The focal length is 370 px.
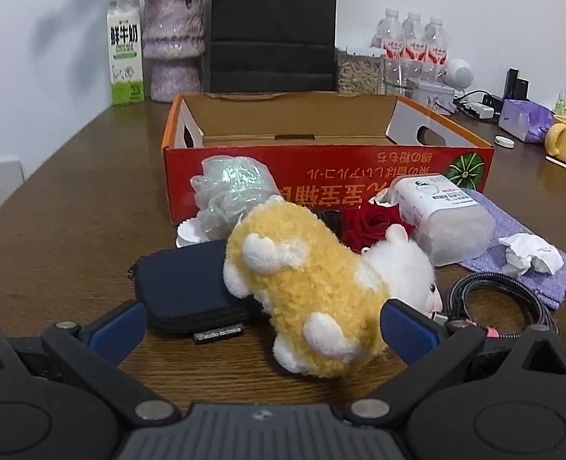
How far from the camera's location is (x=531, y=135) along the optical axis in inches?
24.99

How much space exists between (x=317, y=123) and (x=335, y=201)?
0.760 ft

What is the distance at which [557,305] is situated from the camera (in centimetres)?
23.4

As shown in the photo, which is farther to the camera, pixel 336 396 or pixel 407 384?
pixel 336 396

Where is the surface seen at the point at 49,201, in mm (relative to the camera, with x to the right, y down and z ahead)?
(-257, -29, 347)

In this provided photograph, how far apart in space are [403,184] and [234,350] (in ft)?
0.66

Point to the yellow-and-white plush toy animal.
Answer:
(316, 281)

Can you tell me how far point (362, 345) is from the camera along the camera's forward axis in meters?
0.17

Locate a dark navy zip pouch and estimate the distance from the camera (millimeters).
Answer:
[186,290], 214 millimeters

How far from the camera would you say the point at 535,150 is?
606mm

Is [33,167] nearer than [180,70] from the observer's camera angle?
No

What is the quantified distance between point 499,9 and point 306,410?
1.11 meters

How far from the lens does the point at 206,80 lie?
0.78 meters

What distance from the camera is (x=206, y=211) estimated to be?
9.80 inches

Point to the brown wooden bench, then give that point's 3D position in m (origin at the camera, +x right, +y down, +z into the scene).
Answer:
[35,237], at (-0.230, 0.010, 0.289)

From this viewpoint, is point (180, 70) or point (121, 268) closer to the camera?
point (121, 268)

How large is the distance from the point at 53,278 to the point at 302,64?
24.96 inches

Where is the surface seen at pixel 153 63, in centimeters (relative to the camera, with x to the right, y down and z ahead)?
(-27.1, -35.1, 68.9)

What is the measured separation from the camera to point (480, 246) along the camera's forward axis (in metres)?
0.28

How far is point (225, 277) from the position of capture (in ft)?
0.65
